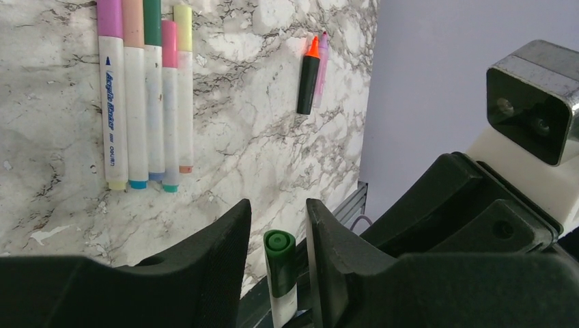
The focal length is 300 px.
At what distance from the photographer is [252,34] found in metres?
0.286

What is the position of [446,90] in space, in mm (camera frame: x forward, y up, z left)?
(617, 162, -323)

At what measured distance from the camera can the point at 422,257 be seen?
3.5 cm

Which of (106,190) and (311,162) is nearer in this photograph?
(106,190)

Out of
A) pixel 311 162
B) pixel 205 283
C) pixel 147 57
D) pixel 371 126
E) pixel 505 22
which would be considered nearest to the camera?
pixel 205 283

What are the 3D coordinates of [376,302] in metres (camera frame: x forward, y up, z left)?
(0.043, -0.020, -0.012)

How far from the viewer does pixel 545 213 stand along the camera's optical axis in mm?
132

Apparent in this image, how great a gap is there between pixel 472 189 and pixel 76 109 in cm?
21.9

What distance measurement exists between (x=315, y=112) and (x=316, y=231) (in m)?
0.357

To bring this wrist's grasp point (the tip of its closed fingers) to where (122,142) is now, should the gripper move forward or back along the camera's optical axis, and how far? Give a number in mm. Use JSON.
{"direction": "forward", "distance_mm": 35}

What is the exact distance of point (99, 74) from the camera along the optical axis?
17.5 centimetres

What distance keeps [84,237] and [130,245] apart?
3.6 centimetres

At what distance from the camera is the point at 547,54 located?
12.2cm

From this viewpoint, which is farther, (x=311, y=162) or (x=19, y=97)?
(x=311, y=162)

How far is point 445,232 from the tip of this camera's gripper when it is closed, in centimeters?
8.9

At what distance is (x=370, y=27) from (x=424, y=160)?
0.313 m

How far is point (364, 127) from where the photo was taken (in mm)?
699

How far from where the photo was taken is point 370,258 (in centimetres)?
7.4

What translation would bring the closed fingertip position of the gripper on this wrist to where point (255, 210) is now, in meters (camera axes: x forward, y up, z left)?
(0.205, -0.033, 0.036)

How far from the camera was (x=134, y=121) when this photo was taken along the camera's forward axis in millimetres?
189

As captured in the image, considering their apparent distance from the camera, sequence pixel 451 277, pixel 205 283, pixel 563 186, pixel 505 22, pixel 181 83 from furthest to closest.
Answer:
pixel 505 22 > pixel 181 83 > pixel 563 186 > pixel 205 283 > pixel 451 277

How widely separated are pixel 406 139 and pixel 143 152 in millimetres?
609

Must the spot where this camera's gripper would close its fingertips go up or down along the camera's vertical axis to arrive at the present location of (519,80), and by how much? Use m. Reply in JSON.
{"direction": "up", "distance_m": 0.055}

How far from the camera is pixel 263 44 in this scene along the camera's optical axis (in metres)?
0.303

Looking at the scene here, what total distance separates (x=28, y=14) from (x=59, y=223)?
4.40 inches

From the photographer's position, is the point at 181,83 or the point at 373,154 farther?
the point at 373,154

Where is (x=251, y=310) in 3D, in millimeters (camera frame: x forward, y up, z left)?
(394, -191, 54)
